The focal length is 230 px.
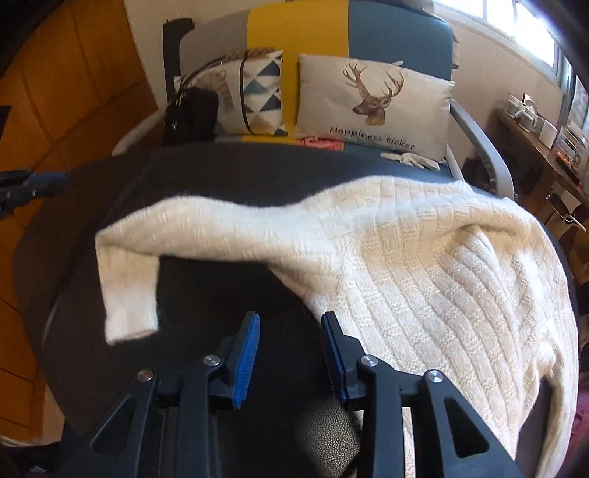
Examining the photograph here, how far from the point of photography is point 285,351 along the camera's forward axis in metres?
0.187

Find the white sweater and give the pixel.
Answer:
[423, 265]

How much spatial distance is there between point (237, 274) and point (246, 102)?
60.5 centimetres

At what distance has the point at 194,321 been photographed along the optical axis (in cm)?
20.7

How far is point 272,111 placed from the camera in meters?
0.599

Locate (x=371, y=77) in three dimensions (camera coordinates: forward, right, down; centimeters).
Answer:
(44.7, 21.7, -48.1)

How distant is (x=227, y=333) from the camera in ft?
0.649

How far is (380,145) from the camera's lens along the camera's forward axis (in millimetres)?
554

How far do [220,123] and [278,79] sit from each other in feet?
0.793

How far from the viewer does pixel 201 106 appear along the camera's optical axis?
1.855 feet

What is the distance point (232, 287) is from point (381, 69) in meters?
0.659

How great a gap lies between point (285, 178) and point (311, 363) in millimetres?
235

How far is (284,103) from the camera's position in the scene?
60.6 centimetres

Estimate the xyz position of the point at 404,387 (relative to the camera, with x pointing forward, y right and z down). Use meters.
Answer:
(0.063, 0.040, 0.047)

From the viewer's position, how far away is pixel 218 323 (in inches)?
8.07

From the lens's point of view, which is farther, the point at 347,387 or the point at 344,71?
the point at 344,71

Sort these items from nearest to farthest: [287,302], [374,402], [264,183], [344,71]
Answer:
[374,402] → [287,302] → [264,183] → [344,71]

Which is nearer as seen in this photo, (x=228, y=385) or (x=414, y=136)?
(x=228, y=385)
